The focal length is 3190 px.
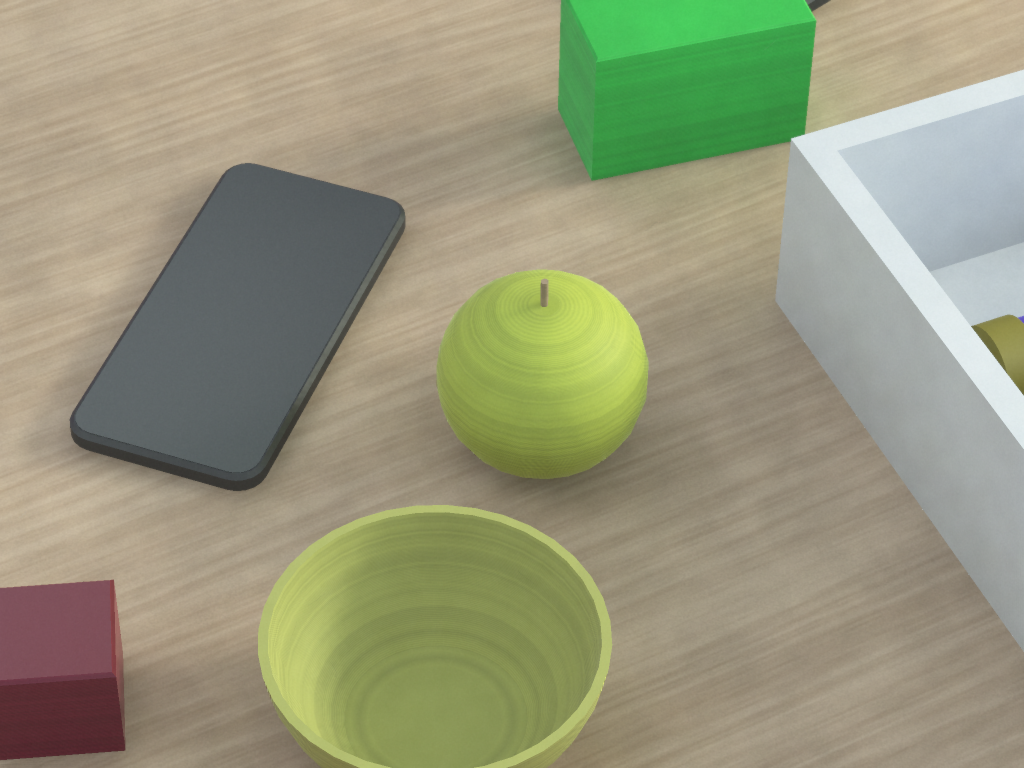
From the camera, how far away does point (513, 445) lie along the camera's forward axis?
101.0cm

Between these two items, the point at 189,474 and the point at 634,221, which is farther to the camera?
the point at 634,221

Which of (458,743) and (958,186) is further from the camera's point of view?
(958,186)

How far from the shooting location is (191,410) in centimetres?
105.3

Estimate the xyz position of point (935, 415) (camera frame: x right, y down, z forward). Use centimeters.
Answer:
(13.4, 1.0, 100.7)

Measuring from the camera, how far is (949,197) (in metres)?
1.09

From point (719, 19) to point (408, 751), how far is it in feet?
1.00

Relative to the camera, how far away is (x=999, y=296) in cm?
110.2

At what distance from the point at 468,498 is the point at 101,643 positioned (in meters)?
0.15

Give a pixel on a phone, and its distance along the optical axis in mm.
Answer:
(239,327), 1080 mm

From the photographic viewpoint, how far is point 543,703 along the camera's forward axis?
3.180ft

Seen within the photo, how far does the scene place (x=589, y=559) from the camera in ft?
3.35

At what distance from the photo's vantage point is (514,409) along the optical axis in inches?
39.49

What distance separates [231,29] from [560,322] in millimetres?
256

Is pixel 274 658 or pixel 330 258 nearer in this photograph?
pixel 274 658

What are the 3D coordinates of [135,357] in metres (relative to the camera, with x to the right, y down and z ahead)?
(-0.126, -0.009, 1.070)

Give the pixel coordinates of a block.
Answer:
(681, 79)

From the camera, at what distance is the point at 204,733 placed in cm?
97.1

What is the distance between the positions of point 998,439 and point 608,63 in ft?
0.72
